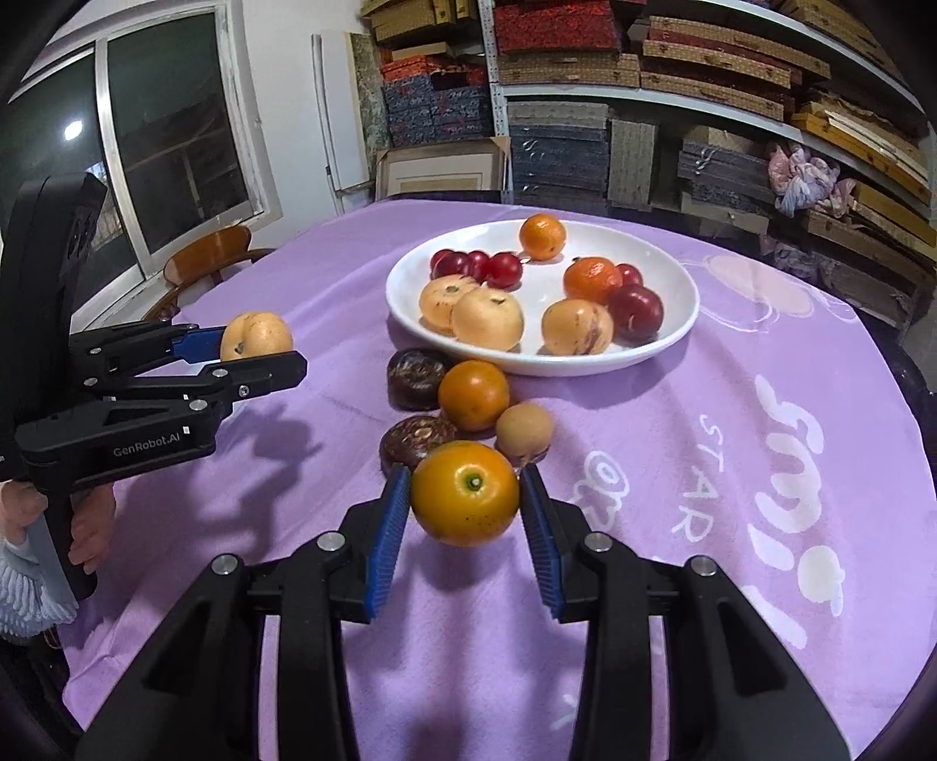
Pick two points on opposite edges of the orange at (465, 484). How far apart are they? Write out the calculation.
True size ≈ 3.5 cm
Edges: (465, 440), (465, 547)
Size in the image = 547 − 440 = 107 px
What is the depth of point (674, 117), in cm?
86.7
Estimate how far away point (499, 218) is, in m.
0.51
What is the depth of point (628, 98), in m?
0.85
